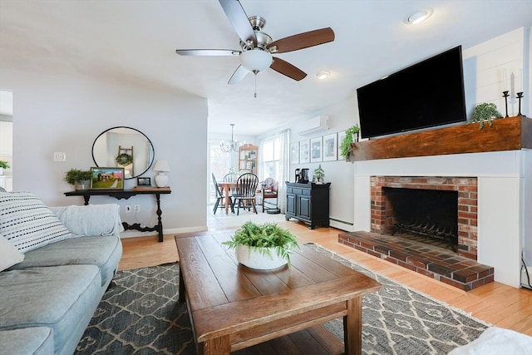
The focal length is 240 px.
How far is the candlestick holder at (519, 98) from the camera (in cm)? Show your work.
Edge pixels: (519, 91), (519, 115)
True size ≈ 20.3 cm
Apparent size = 115 − 91 = 24 px
Depth = focal length × true size / apparent size = 240 × 20.3 / 24 = 203.0 cm
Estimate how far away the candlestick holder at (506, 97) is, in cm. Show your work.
Edge pixels: (506, 90), (506, 118)
True size ≈ 24.3 cm
Apparent size = 118 − 90 = 28 px
Depth = focal length × true size / apparent size = 240 × 24.3 / 28 = 208.3 cm
